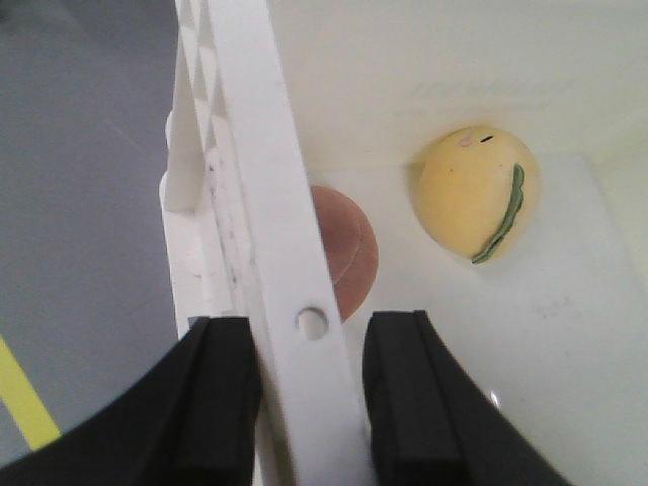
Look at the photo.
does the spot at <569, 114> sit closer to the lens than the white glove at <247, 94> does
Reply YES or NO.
I can't spot any white glove.
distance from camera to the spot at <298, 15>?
around 8.0 inches
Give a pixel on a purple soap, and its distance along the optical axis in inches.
I can't spot any purple soap.
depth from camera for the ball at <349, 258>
around 11.1 inches
